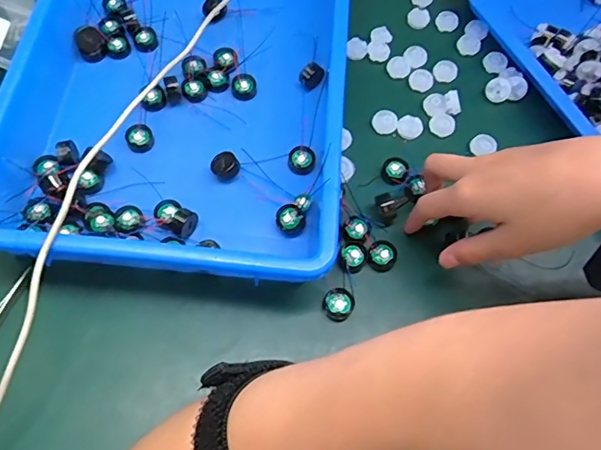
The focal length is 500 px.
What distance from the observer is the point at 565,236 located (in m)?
0.275

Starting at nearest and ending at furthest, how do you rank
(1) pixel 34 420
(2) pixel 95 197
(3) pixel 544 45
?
(1) pixel 34 420 < (2) pixel 95 197 < (3) pixel 544 45

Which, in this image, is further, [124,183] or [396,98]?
[396,98]

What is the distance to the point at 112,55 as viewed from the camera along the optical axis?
1.455 feet

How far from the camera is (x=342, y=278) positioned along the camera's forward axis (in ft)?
1.187

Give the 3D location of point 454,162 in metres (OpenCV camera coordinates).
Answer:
(0.101, -0.041, 0.333)

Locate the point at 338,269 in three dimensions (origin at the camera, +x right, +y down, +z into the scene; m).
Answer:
(0.027, 0.032, 0.363)

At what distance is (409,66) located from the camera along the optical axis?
18.32 inches

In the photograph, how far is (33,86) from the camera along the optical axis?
1.230ft

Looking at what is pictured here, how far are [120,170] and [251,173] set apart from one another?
0.338ft

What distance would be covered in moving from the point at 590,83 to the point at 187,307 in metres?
0.386

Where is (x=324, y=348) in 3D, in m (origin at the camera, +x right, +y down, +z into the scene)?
(0.016, 0.084, 0.346)

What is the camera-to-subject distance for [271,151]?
15.94 inches

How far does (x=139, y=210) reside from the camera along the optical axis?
0.375 meters

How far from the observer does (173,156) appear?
403 millimetres

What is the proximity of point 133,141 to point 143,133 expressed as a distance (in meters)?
0.011

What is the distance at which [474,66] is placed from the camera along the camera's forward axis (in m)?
0.472

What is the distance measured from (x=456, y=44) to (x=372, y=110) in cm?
12.4

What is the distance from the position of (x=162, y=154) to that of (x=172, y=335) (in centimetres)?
14.6

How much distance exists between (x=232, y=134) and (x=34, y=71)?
0.514 ft

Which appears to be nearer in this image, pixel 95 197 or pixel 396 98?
pixel 95 197

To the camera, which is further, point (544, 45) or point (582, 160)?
point (544, 45)

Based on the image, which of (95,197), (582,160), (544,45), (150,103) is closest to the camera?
(582,160)
